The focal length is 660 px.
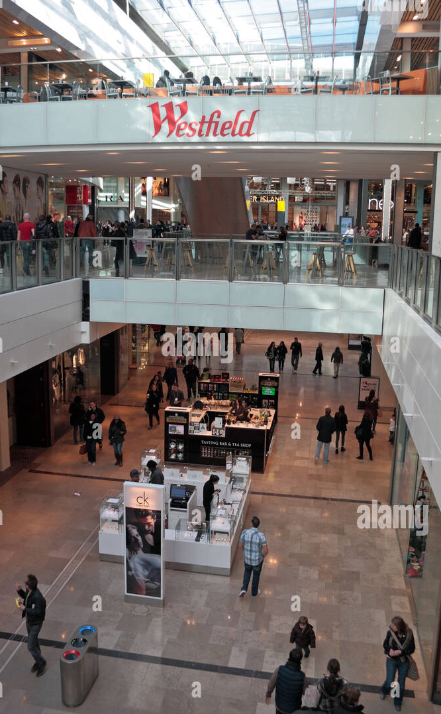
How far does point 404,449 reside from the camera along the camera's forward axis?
12623mm

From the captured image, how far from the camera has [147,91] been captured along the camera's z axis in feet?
49.5

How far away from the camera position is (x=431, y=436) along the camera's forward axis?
7191 mm

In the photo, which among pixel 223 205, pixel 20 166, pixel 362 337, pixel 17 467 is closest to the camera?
pixel 17 467

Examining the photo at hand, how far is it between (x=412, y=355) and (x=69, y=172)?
15836 mm

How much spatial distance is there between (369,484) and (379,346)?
3.53 m

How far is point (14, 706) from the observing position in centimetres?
778

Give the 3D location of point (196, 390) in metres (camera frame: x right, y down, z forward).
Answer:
(-0.72, 1.01, 19.98)

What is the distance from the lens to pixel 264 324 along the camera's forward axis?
16039 millimetres

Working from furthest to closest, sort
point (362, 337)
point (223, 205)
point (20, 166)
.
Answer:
point (362, 337), point (223, 205), point (20, 166)

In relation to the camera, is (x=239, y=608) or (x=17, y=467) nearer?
(x=239, y=608)

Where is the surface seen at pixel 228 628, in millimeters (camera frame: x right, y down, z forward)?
(112, 3985, 9607)

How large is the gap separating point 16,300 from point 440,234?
30.7 ft

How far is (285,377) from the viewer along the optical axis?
2663cm

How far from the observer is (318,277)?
15858 mm

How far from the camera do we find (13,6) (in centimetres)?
1677

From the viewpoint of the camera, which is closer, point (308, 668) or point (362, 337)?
point (308, 668)

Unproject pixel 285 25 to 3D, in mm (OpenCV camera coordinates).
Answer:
(2451, -12622, 25677)

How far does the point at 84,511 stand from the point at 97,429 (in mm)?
3055

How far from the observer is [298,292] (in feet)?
52.1

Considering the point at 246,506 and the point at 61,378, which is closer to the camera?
the point at 246,506

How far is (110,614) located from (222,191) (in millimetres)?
18552

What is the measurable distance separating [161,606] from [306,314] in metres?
8.15
